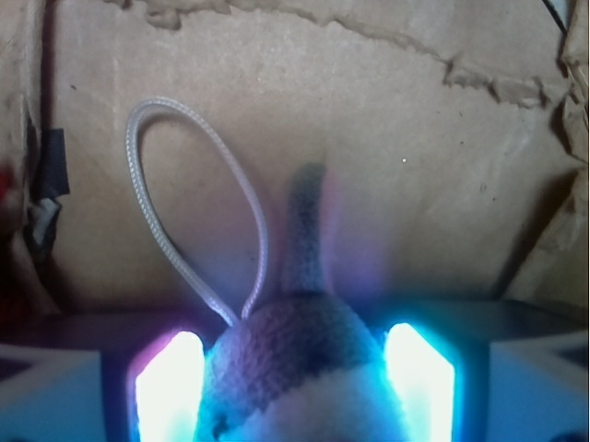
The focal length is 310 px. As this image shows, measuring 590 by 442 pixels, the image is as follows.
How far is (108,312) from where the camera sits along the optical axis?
0.070 meters

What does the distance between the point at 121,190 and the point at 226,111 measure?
1.08 inches

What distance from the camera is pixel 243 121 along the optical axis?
0.200 ft

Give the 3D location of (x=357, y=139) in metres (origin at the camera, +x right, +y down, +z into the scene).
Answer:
(0.016, -0.018, 0.062)

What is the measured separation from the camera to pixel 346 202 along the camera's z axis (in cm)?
6.6

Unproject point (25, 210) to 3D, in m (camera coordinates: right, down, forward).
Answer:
(-0.054, -0.003, 0.061)

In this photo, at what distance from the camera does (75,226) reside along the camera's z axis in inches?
2.54

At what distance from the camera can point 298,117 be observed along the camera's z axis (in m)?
0.061

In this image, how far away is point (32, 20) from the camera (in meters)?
0.053

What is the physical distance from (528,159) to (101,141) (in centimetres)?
9.0

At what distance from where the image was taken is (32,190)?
61mm

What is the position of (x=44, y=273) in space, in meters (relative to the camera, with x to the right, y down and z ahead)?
(-0.055, 0.011, 0.067)

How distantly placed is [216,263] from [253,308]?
0.014 meters

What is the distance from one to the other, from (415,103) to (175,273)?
0.205 feet

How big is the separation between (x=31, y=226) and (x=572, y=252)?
12.3cm

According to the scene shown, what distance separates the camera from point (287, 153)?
0.063m

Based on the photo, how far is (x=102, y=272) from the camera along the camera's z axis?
0.068 m

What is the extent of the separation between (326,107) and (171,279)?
0.050 m
